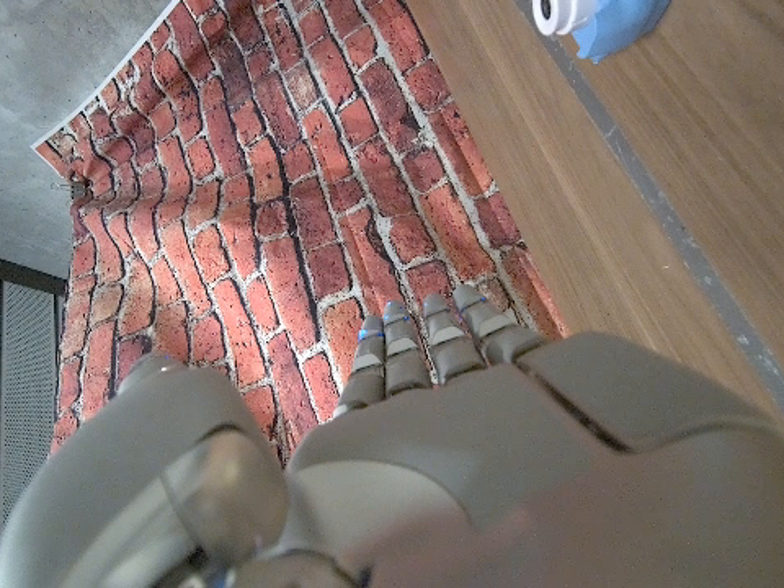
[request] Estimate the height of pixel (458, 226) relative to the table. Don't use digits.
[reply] seven centimetres
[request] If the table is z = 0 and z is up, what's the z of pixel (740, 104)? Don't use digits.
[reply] zero centimetres
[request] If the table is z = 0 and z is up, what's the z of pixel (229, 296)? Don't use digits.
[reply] forty-seven centimetres
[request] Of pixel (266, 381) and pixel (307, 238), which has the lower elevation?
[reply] pixel (307, 238)
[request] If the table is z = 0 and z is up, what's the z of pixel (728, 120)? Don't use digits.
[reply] zero centimetres
